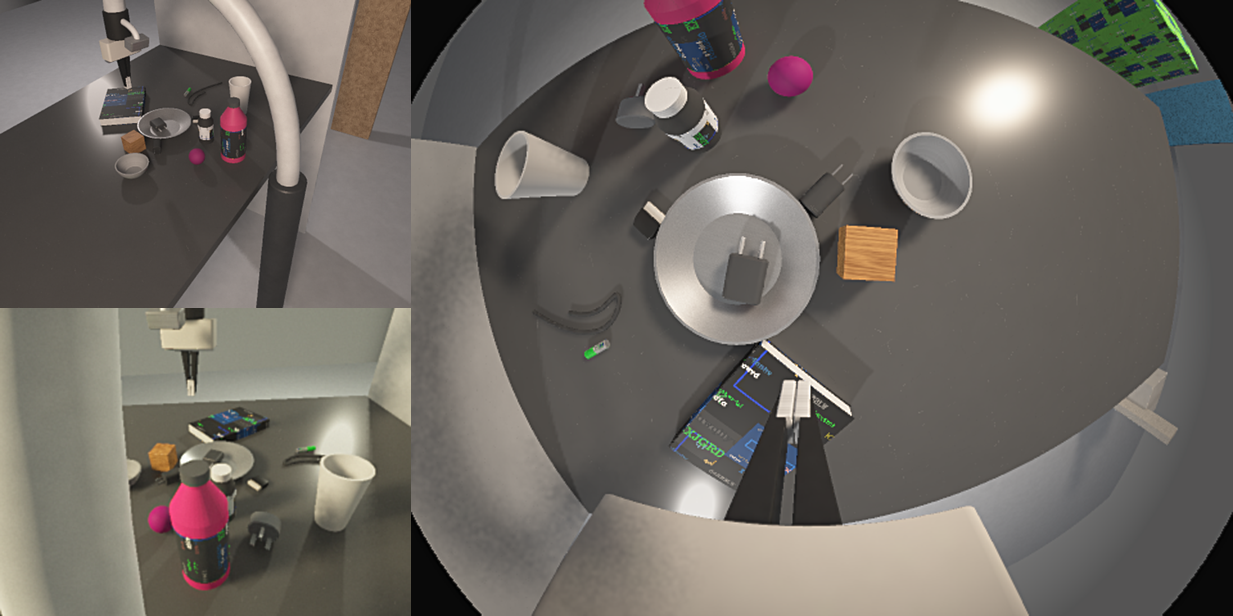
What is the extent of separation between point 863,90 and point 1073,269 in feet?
1.21

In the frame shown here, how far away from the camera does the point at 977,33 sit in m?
0.21

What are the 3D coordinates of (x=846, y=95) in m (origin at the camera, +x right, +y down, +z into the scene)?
(0.024, -0.215, 0.233)

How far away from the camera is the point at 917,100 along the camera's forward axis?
0.24 m

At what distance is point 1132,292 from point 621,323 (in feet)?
2.76

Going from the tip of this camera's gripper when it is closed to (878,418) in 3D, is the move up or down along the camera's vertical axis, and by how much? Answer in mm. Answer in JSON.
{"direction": "down", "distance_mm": 86}

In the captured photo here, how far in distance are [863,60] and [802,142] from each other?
12.5 cm

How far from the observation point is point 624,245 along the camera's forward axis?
0.25m

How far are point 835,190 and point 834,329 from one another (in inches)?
5.32

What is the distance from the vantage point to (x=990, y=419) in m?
0.34

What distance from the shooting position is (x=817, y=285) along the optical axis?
0.28 metres

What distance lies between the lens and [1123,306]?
0.33 meters

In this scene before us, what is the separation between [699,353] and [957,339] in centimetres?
28.9

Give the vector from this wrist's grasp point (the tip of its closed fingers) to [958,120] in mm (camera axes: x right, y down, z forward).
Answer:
(165, -254, 99)

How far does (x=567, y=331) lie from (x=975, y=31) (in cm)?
66.2

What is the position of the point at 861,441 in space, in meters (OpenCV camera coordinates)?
(0.049, 0.167, 0.326)

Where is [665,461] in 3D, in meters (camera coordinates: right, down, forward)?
(-0.221, 0.215, 0.318)

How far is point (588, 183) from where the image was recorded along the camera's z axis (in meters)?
0.23

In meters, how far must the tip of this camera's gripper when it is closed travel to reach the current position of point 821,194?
0.17

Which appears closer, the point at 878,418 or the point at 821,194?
the point at 821,194

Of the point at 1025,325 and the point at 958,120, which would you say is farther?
the point at 1025,325

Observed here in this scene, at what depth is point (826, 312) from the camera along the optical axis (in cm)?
28.4

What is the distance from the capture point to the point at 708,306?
265 mm

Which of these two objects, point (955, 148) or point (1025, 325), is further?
point (1025, 325)

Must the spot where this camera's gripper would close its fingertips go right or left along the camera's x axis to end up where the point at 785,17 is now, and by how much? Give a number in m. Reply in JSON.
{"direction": "left", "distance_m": 0.028}
